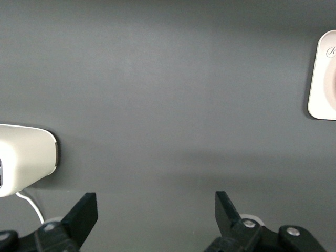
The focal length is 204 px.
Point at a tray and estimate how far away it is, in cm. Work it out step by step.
Location: (320, 84)
Endpoints: (321, 36), (321, 119)
Apparent size = 119 − 36 = 83 px
Physical size ≈ 20.8 cm
Depth = focal length × physical size ÷ apparent size = 204 × 20.8 ÷ 83 = 51.1 cm
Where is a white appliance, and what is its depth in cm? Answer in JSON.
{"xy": [24, 163], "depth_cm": 44.4}
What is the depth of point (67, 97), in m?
0.553
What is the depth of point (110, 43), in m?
0.528
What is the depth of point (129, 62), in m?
0.534
